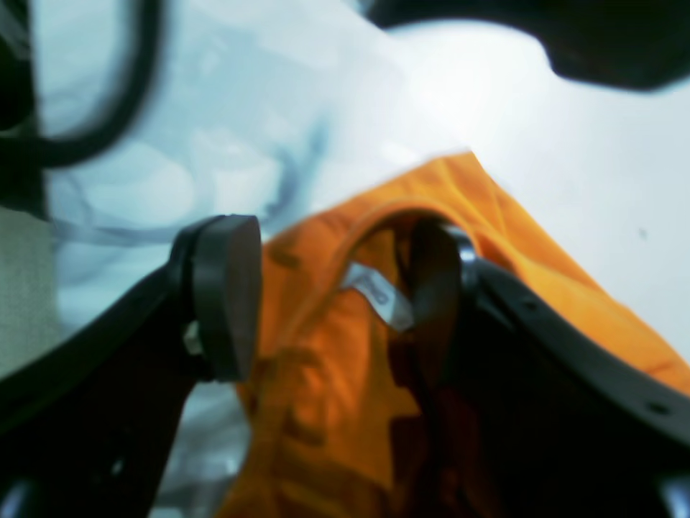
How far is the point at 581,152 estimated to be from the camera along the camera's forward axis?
0.214 meters

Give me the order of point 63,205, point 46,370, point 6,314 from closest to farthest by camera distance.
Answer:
point 46,370 < point 63,205 < point 6,314

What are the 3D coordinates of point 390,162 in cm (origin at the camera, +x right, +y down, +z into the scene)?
(2.3, -4.9, 20.1)

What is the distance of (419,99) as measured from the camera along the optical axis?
0.215m

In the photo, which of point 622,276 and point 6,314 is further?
point 6,314

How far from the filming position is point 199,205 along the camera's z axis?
19.4cm

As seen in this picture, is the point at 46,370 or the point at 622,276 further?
the point at 622,276

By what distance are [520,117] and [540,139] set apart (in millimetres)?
16

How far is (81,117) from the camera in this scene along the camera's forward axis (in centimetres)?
20.1

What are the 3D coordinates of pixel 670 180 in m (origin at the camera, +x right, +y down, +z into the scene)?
(0.173, -0.041, 0.214)

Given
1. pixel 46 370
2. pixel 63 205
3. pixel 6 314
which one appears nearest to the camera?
pixel 46 370

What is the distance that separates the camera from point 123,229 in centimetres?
18.9

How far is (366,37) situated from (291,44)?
1.68 inches

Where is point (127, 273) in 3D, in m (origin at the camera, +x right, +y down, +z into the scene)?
(-0.104, 0.007, 0.184)

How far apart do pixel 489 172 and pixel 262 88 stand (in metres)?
0.128

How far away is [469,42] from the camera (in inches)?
8.91

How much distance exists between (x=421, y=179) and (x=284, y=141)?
0.075m

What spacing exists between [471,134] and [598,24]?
0.358 ft

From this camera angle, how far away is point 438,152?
20.9 centimetres

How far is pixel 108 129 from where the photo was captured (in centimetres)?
20.0

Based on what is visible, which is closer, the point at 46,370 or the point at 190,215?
the point at 46,370

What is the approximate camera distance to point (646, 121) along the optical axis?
22.2cm

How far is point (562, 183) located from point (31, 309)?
108.0 centimetres
